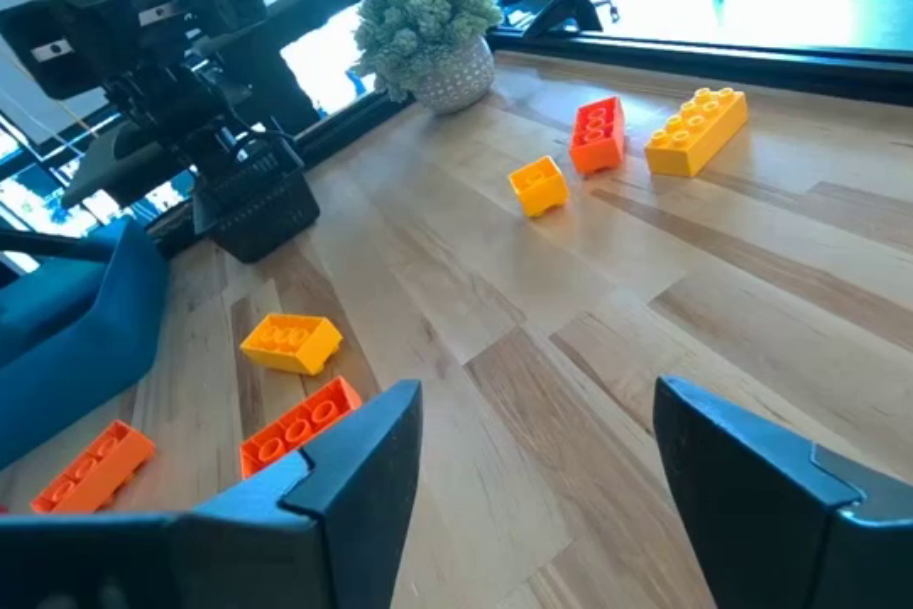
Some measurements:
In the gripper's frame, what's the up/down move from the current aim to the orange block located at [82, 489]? Down by 16.4 cm.
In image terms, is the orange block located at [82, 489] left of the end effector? Yes.
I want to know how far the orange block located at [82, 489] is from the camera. 32.7 cm.
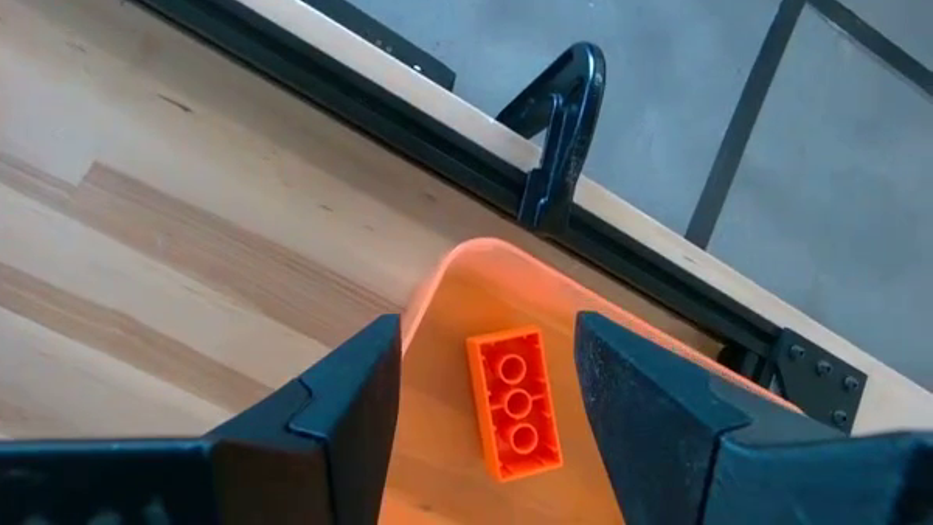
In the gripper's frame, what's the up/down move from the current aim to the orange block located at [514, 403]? Down by 9.8 cm.
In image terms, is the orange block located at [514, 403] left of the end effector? No.
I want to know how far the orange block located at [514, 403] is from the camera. 23.9 cm.
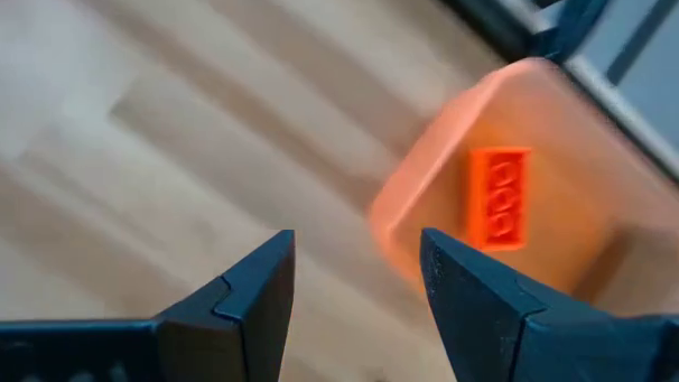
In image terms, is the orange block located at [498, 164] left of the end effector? No.
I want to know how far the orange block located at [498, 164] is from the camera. 23.1 cm.
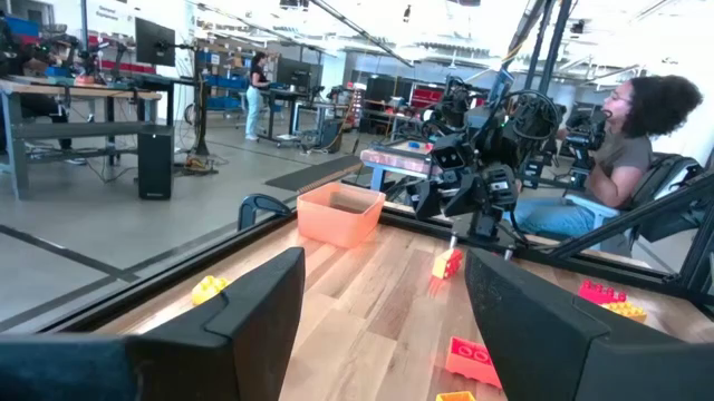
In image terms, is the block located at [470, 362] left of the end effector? No.
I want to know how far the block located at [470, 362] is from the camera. 36.3 cm.
